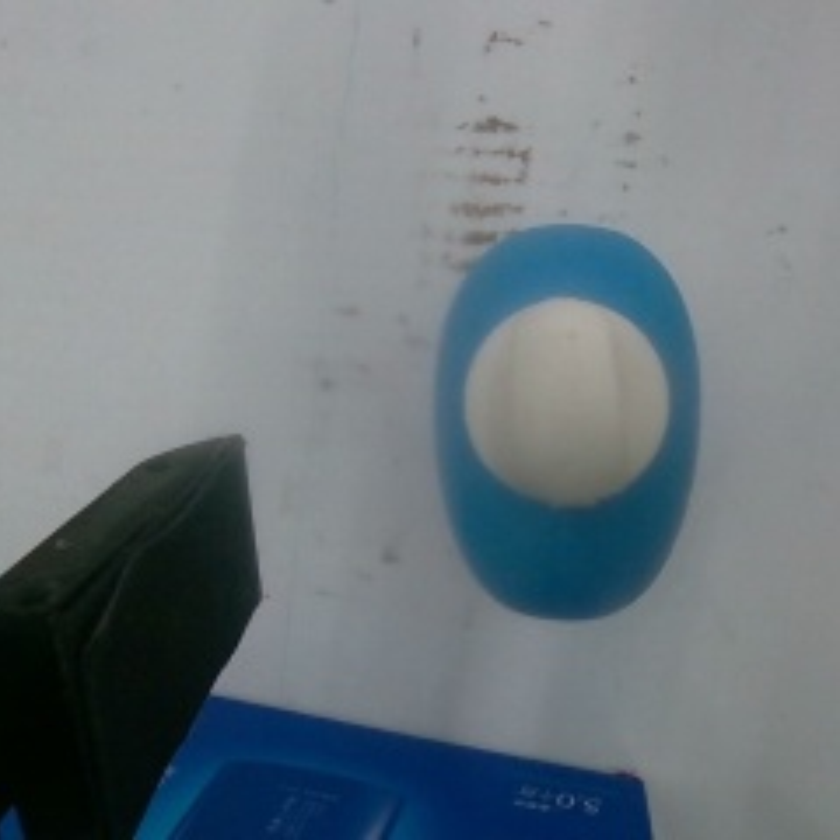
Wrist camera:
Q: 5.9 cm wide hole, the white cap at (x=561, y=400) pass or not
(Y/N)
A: Y
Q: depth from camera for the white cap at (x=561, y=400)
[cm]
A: About 11.7 cm from the camera.
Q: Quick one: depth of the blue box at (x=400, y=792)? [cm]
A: Close to 27.8 cm.
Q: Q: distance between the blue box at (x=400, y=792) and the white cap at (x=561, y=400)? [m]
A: Estimated: 0.218 m.
